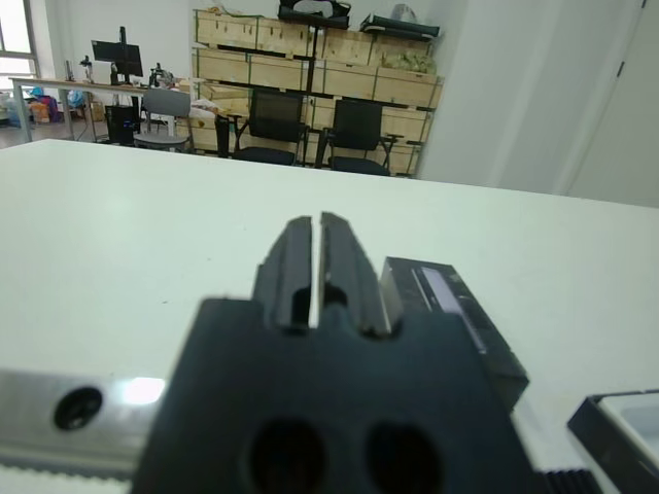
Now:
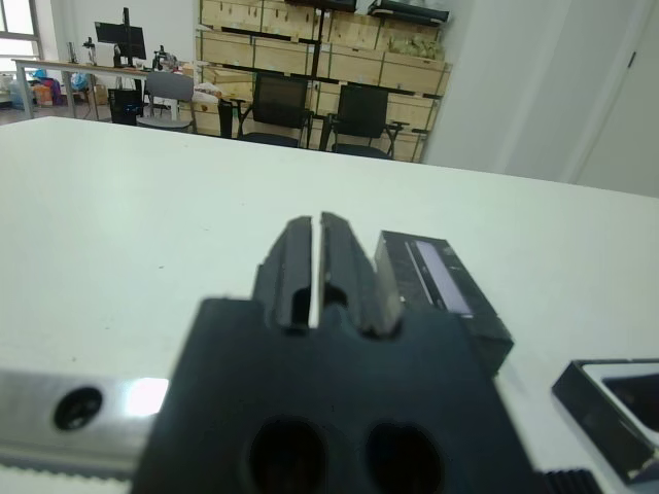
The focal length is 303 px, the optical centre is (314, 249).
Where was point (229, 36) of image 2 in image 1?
[224, 53]
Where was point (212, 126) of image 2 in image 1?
[209, 141]
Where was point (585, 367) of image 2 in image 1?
[601, 403]
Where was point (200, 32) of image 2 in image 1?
[196, 50]
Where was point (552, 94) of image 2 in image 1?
[543, 104]
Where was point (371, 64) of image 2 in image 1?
[364, 79]
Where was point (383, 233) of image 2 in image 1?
[388, 259]
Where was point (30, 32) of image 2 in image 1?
[27, 50]
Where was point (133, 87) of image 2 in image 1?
[130, 104]
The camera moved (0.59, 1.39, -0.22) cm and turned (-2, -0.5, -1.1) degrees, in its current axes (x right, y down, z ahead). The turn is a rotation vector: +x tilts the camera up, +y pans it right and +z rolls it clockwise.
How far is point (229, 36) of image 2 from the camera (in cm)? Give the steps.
Same point in image 1: (224, 53)
Lens distortion: small
With the camera's turn undone = (224, 53) rotated by (2, 0.5, 1.1) degrees = (229, 36)
Disparity in x = 229 - 229 = 0 px, too small to triangulate
Estimated depth: about 251.7 cm
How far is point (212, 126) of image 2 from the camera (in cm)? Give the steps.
Same point in image 1: (209, 141)
Lens distortion: small
With the camera's turn undone = (209, 141) rotated by (2, 0.5, 1.1) degrees = (213, 127)
Disparity in x = 213 - 212 = 1 px, too small to triangulate
Estimated depth: about 253.3 cm
